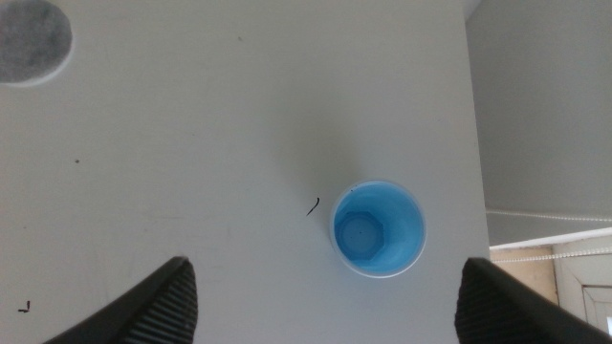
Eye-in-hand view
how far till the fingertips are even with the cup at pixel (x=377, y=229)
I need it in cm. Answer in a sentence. Depth-wise, along the approach, the cup at pixel (x=377, y=229) lies in front of the fingers by 24.4 centimeters.
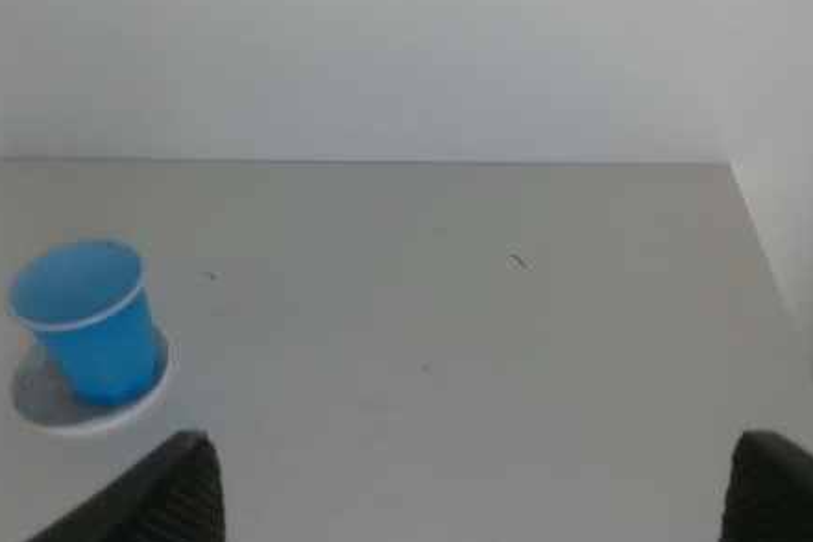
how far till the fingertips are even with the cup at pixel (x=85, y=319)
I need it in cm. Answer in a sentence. Depth-wise, along the approach, the cup at pixel (x=85, y=319) lies in front of the fingers by 27.8 centimeters.
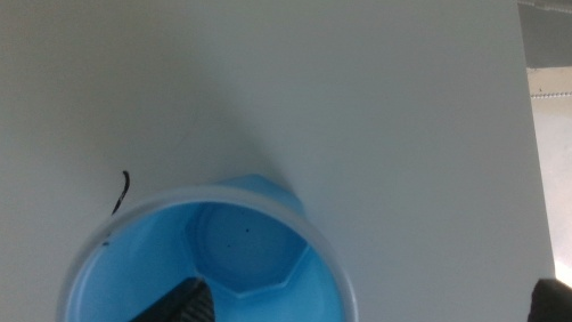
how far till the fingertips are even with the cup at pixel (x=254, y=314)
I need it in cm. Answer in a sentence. Depth-wise, along the approach, the cup at pixel (x=254, y=314) lies in front of the fingers by 6.1 centimeters.
